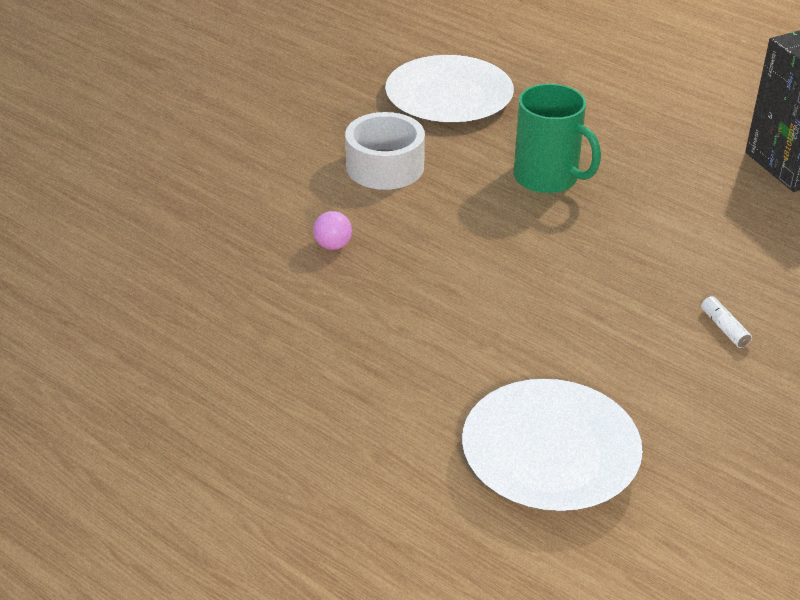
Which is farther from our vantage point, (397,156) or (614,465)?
(397,156)

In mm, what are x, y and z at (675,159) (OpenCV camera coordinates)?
(338, -172, 1580)

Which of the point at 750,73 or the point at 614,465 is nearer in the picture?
the point at 614,465

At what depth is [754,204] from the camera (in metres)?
1.510

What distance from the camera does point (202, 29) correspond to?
1.822 m

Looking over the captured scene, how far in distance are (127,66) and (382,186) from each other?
449 mm

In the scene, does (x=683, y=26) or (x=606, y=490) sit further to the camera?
(x=683, y=26)

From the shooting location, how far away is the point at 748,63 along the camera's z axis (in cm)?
175.7

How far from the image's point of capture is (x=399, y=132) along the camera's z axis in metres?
1.573

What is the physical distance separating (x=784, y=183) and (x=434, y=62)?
0.489 m

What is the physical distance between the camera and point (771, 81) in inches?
59.32

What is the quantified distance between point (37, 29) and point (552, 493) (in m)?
1.079

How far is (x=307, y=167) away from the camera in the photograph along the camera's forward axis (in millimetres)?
1564

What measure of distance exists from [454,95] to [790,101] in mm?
429

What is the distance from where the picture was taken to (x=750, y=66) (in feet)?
5.746

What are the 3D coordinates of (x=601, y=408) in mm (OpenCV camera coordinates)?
(193, 104, 1231)

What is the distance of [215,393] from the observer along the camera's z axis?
4.157 feet
